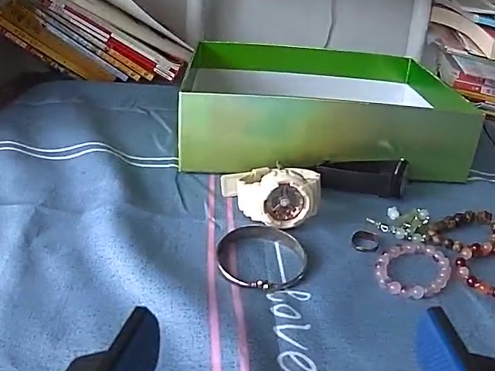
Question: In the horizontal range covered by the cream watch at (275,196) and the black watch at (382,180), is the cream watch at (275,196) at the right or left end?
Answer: Left.

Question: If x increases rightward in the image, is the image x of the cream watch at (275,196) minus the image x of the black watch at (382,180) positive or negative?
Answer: Negative.

